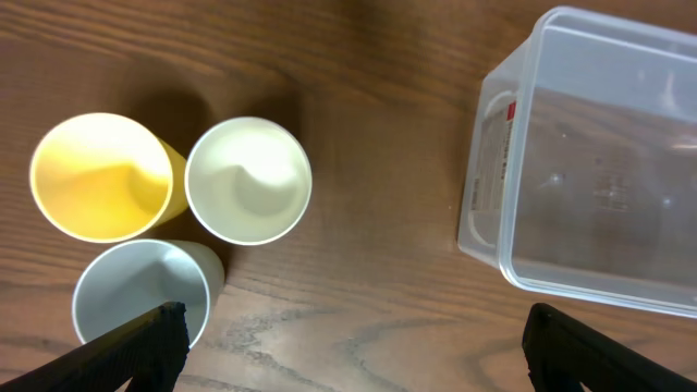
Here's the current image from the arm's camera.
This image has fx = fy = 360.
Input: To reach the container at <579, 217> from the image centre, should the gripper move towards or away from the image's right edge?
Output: Towards.
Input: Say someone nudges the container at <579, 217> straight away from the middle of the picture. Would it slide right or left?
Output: Right.
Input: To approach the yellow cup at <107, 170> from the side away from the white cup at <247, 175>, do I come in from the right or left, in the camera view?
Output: Left.
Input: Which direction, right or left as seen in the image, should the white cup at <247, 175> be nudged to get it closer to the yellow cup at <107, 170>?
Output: Left.
